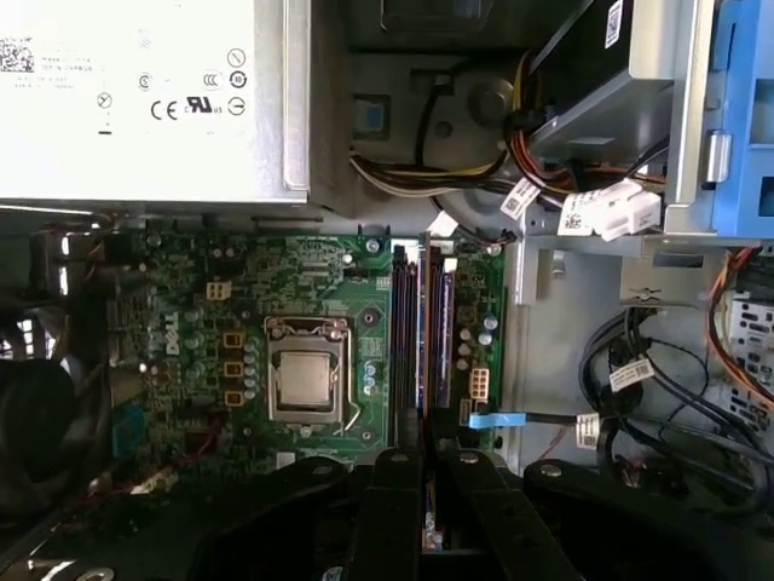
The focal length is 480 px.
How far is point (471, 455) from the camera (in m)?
0.122
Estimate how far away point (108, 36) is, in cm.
13.7
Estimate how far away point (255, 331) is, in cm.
29.2
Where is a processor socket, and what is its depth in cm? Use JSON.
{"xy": [310, 347], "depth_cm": 29.0}
